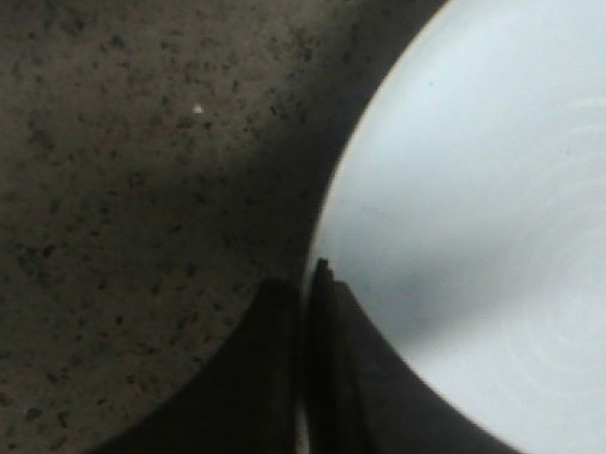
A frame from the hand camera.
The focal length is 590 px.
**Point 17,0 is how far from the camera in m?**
about 0.116m

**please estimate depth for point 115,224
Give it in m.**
about 0.129m

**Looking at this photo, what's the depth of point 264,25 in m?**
about 0.135m

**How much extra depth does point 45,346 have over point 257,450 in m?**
about 0.063m

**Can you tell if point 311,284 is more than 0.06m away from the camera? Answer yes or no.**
yes

